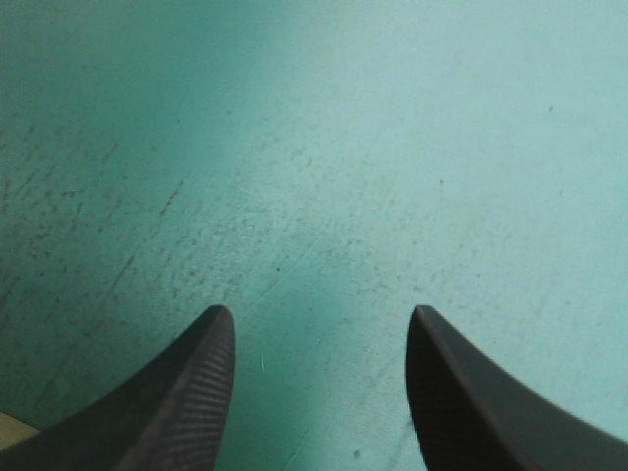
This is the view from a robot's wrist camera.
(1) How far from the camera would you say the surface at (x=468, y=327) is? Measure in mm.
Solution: 295 mm
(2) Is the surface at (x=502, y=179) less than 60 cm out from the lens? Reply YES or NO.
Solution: YES
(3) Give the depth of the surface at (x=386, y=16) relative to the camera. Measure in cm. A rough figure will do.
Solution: 32 cm
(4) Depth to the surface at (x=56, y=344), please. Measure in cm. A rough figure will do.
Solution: 29 cm
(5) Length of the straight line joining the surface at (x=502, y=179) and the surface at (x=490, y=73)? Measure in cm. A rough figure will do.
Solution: 7 cm
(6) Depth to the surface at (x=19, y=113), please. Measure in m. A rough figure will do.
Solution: 0.30 m
